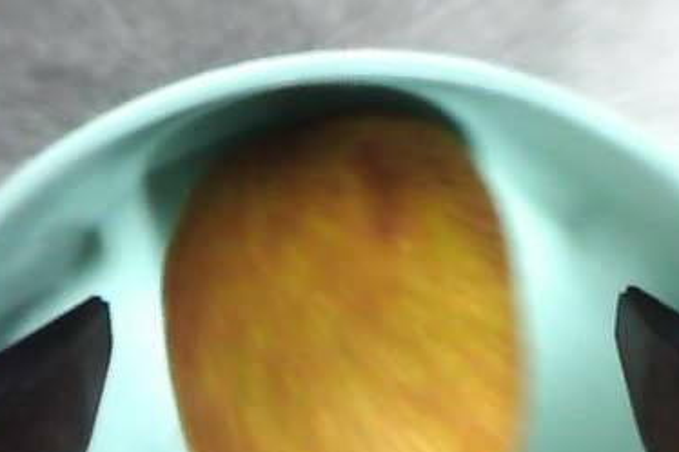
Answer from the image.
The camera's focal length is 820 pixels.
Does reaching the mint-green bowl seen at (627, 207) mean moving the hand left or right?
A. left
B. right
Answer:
B
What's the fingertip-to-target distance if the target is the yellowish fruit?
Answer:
1.0 centimetres
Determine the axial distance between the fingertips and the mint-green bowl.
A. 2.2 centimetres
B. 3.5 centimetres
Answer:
B
